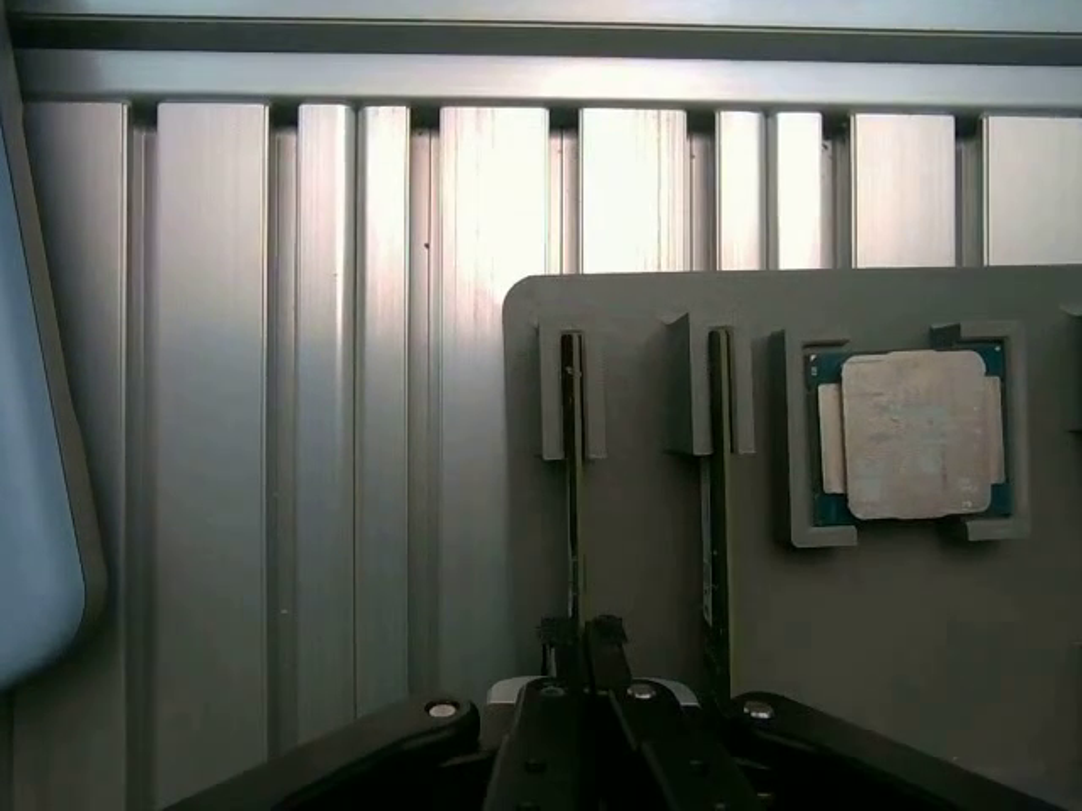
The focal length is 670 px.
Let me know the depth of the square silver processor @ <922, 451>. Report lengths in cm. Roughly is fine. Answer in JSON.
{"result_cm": 17}
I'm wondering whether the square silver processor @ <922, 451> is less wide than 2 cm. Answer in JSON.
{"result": false}
